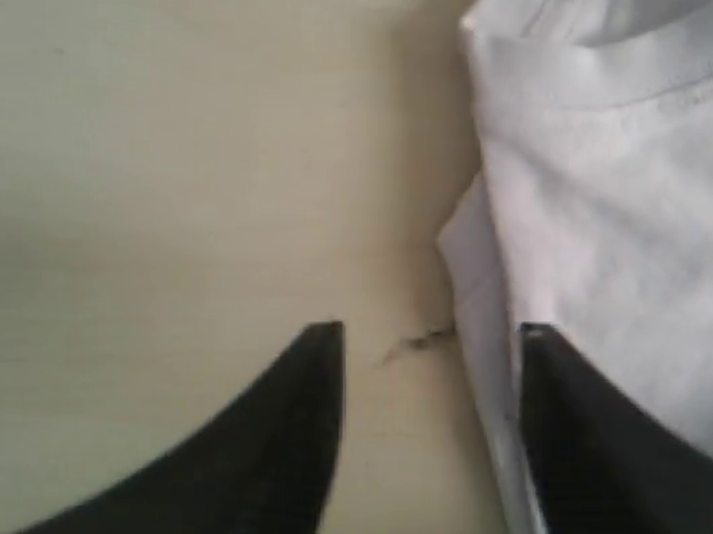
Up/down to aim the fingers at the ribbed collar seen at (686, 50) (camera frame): up
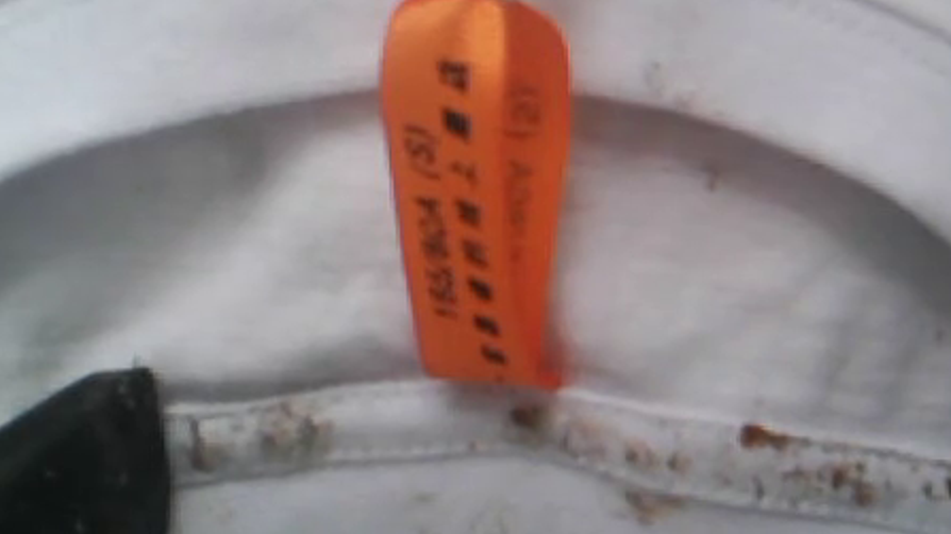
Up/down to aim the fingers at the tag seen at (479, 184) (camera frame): up
